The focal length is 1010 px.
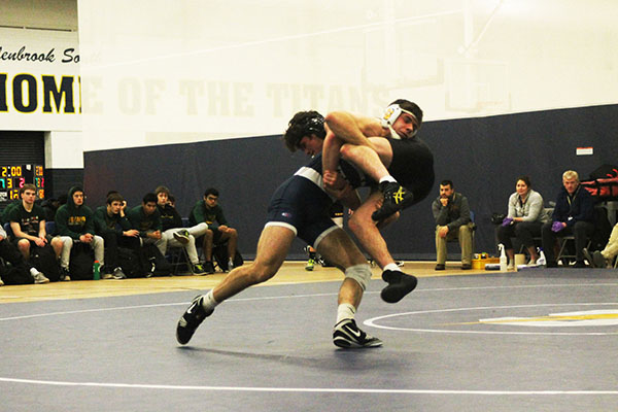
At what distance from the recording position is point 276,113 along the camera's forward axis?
17.4 metres

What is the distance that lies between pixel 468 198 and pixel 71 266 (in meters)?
5.79

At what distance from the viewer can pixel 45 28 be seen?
24500 millimetres

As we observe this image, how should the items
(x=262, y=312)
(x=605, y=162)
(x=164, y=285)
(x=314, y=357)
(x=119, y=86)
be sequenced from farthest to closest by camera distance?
(x=119, y=86)
(x=605, y=162)
(x=164, y=285)
(x=262, y=312)
(x=314, y=357)

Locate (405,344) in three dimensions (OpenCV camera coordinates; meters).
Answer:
(0.50, 0.73, 5.29)

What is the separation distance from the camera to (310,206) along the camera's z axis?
5246 millimetres

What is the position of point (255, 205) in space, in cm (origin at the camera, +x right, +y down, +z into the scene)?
(-92, -1, 1752)

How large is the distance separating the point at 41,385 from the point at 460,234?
9.54 meters

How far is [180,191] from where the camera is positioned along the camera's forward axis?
1855cm

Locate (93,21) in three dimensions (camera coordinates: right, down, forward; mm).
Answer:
(-4180, -3582, 19562)

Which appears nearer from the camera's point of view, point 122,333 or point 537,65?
point 122,333

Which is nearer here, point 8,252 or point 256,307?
point 256,307

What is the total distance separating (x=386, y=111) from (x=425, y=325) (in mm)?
1615

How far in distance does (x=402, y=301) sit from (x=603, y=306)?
64.2 inches

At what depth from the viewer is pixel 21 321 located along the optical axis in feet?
23.2

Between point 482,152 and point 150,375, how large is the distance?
36.0 feet

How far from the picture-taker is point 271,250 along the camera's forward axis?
5.12 metres

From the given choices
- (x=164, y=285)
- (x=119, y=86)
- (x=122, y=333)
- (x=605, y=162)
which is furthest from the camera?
(x=119, y=86)

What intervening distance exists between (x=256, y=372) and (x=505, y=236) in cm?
907

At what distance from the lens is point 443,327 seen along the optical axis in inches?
241

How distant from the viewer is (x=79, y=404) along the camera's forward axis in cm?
369

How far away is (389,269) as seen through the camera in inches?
189

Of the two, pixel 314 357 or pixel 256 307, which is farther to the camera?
pixel 256 307
